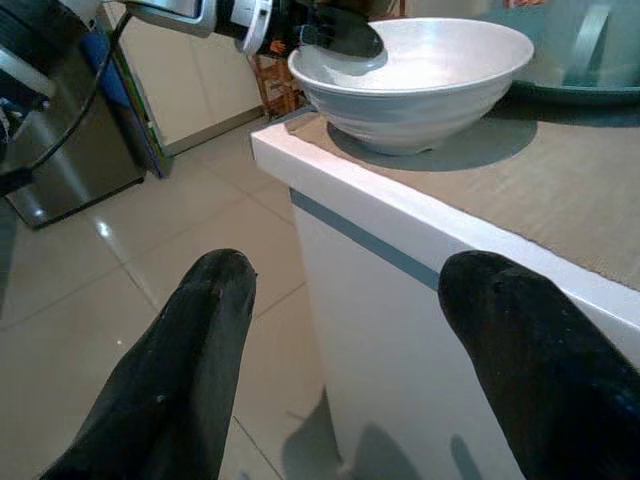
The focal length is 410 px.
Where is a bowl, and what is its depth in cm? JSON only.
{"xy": [420, 65], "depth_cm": 33.4}
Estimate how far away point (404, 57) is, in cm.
33.7
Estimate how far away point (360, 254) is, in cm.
34.1
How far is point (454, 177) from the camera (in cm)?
26.5
